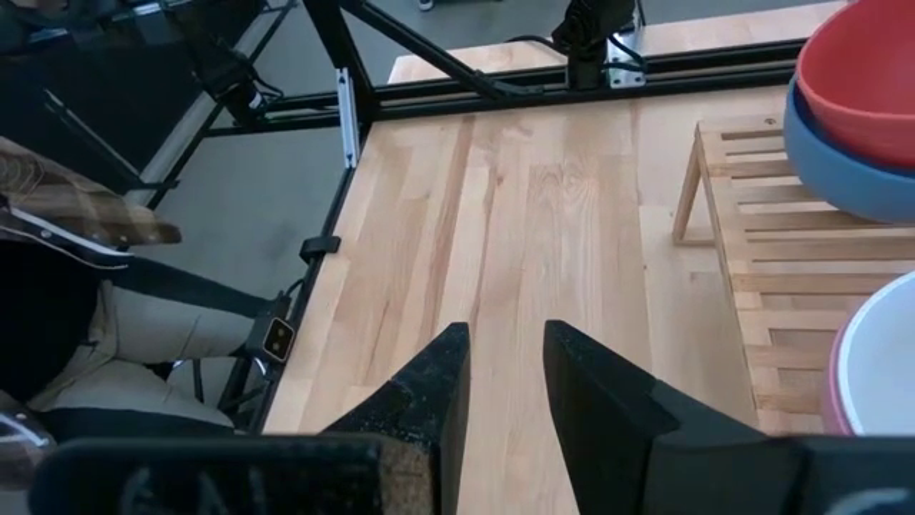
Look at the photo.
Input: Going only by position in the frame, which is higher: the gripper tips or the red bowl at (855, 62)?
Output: the red bowl at (855, 62)
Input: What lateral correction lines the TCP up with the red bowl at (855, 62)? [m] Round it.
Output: right 0.26 meters
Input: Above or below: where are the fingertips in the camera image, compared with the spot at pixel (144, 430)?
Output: above
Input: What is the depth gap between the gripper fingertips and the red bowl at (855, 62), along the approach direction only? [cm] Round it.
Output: 24 centimeters
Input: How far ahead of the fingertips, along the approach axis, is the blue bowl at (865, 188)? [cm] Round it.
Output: 16 centimeters
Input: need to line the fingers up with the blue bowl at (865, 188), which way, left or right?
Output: right
